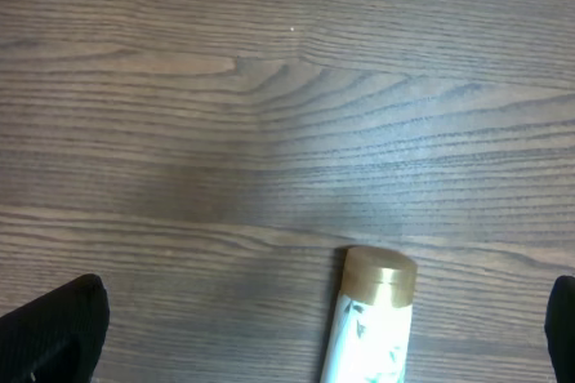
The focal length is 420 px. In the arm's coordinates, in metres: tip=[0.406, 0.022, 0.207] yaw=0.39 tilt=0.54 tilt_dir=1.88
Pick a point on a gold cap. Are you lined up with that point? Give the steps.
Gold cap: pixel (378, 271)
Going straight down, the gripper lands at: (307, 222)
Gap right in the image: about 0.044 m
Gap up in the image: about -0.027 m
Image right, in the arm's axes = (cos(yaw), sin(yaw)) = (cos(0.39), sin(0.39)) = (0.925, 0.380)
Image up, in the arm's axes = (-sin(yaw), cos(yaw)) = (-0.380, 0.925)
Move = gap right * image right + gap up * image up = 0.044 * (0.925, 0.380) + (-0.027) * (-0.380, 0.925) = (0.051, -0.008) m
New position = tip + move = (0.406, 0.022) + (0.051, -0.008) = (0.457, 0.014) m
Length of the move = sqrt(0.051^2 + (-0.008)^2) = 0.052 m
Lined up (within 0.02 m)? 0.052 >= 0.02, so no
